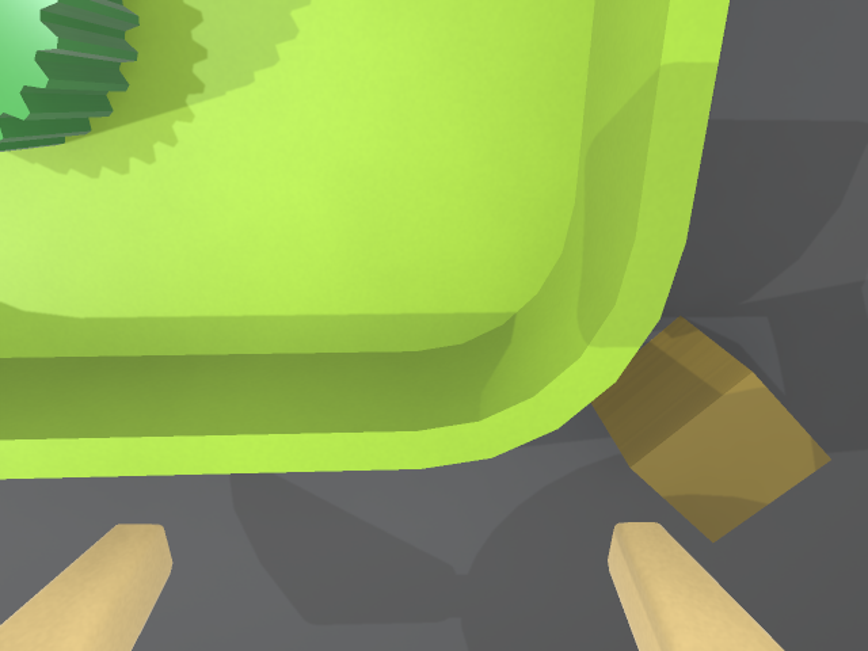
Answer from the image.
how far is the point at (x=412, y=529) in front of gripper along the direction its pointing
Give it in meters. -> 0.02 m
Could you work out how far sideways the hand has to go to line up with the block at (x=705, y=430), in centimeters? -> right by 5 cm
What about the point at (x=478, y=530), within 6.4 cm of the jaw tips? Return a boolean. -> true
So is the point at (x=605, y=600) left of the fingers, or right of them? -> right
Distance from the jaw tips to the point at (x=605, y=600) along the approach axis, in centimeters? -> 2 cm
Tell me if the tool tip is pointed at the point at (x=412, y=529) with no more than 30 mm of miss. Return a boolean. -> true
